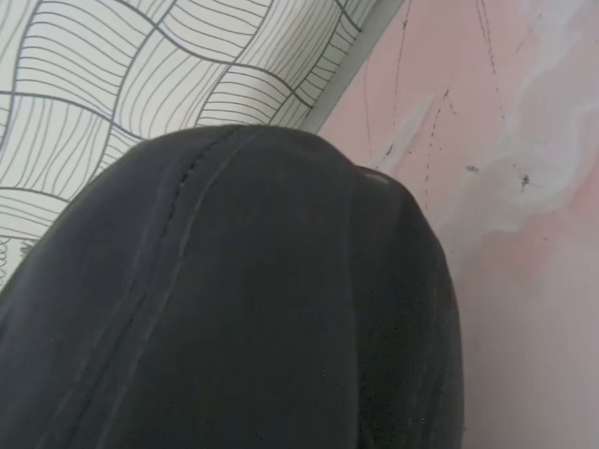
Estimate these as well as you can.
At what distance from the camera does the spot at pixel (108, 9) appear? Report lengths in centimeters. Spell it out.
twenty-six centimetres
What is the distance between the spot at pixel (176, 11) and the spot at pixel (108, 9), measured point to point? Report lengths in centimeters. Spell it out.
four centimetres
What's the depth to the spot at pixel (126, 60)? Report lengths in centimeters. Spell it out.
twenty-eight centimetres
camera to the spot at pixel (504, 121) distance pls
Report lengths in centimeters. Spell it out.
twenty-two centimetres
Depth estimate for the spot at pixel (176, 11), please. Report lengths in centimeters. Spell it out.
twenty-seven centimetres
